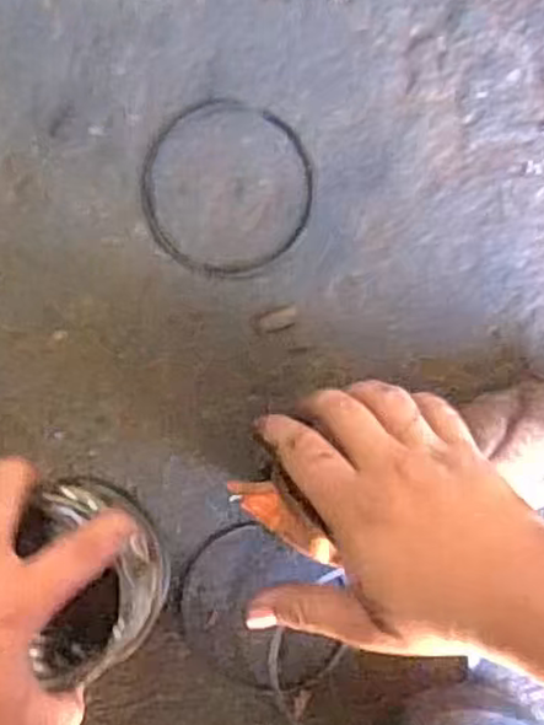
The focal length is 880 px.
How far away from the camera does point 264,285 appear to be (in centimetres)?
51.2

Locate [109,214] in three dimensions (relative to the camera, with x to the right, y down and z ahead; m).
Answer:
(-0.094, -0.083, 0.509)

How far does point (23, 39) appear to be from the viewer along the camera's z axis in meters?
0.511

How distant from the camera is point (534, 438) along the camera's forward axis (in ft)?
1.519

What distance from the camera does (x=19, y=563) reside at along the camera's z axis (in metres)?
0.368

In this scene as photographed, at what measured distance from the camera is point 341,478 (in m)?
0.401

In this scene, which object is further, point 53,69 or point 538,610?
point 53,69

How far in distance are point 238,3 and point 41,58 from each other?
0.384 ft

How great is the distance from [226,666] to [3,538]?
190 mm

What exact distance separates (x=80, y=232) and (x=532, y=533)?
0.296 metres

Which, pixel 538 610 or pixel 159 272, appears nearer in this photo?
pixel 538 610

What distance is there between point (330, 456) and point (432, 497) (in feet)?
0.162

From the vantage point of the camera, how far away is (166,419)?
506mm

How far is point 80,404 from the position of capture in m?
0.503

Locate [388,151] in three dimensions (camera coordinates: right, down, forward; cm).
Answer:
(6.6, -11.8, 51.8)

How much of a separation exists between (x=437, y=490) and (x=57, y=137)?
294mm

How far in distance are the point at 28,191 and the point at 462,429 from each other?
277 mm

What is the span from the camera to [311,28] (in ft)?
1.703

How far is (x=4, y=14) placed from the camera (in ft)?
1.677

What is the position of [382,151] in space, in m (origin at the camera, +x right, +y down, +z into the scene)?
(0.062, -0.118, 0.518)
